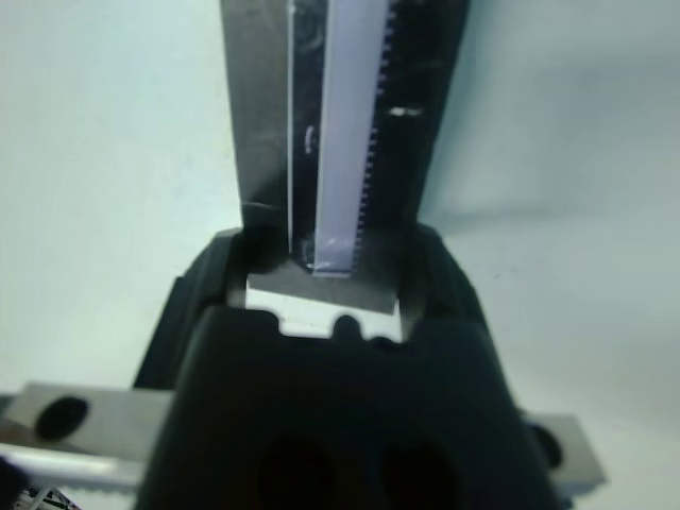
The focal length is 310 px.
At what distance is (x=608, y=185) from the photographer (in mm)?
102

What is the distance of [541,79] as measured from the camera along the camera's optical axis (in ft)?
0.299

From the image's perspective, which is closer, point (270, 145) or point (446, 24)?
point (446, 24)

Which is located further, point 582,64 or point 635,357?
point 635,357

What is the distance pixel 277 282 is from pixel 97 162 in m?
0.100

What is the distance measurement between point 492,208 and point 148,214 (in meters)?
0.146

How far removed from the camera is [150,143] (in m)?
0.126

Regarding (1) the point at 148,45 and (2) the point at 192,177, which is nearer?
(1) the point at 148,45

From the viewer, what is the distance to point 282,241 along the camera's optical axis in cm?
10.0

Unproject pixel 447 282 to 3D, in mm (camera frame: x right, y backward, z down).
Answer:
(32, -80, 6)

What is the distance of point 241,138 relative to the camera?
0.281 feet

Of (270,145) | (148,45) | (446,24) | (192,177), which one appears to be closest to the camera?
(446,24)

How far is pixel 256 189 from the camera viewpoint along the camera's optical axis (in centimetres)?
9.3

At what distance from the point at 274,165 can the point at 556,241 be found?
0.106 m

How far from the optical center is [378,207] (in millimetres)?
89

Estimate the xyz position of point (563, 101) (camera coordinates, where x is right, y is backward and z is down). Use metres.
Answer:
(0.072, -0.093, -0.047)

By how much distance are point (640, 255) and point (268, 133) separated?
5.40 inches

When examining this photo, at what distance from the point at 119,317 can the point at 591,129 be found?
0.239m

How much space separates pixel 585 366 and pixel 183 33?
21.3 centimetres

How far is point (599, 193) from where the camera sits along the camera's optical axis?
104 millimetres

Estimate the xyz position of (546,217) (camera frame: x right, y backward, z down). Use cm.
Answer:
(8.0, -11.2, -1.4)

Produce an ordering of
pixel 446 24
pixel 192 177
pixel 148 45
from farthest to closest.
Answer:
pixel 192 177 > pixel 148 45 > pixel 446 24

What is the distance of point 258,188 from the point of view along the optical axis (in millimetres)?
92
